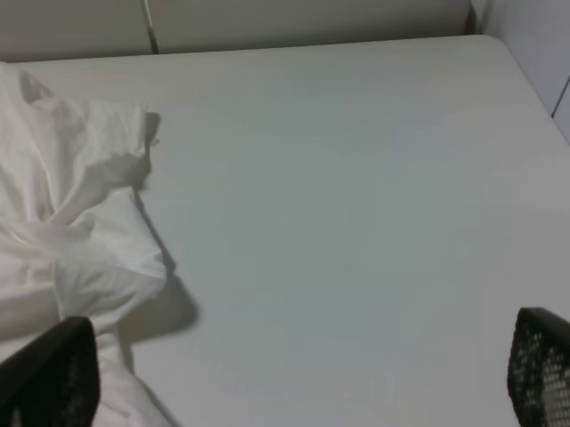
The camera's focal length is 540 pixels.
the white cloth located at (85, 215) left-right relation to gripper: Left.
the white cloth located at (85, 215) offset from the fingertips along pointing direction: 36 cm.
